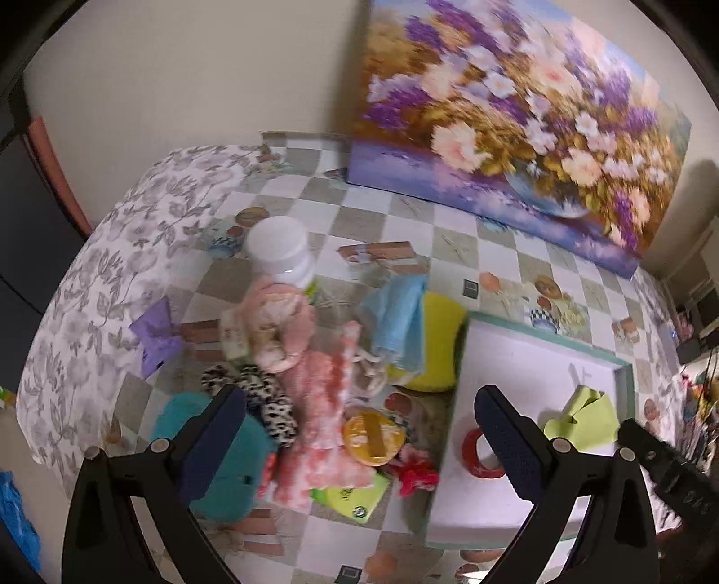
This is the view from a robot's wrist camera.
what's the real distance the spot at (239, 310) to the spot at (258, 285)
25 millimetres
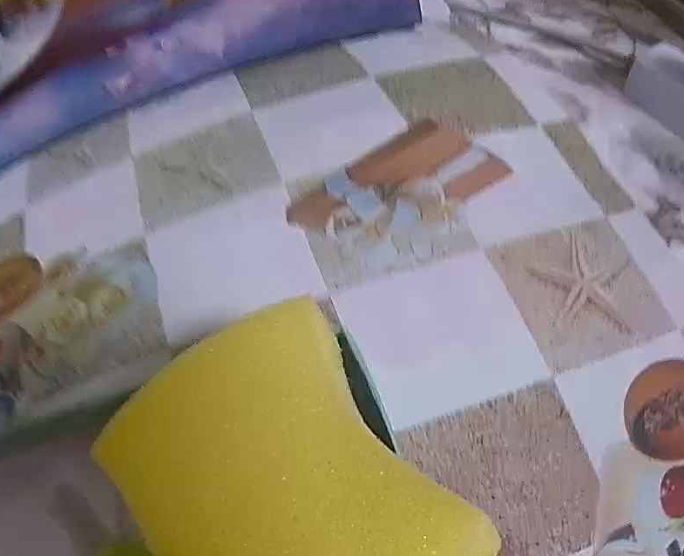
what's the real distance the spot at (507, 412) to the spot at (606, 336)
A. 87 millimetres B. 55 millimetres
B. 55 millimetres
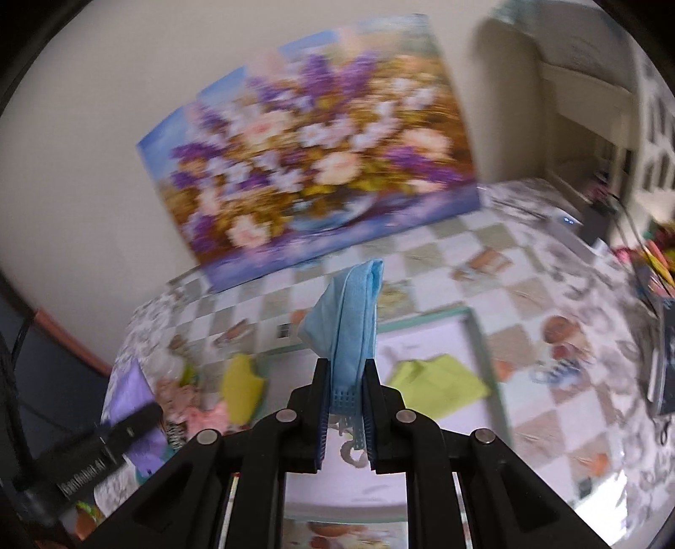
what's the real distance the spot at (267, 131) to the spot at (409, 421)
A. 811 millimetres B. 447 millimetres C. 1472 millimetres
B. 447 millimetres
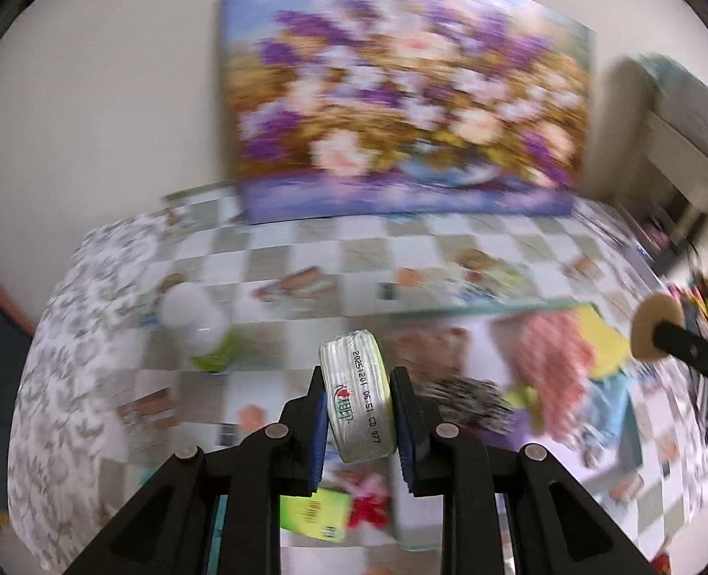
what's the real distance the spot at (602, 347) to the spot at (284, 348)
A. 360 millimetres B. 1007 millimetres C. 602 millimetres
A. 360 millimetres
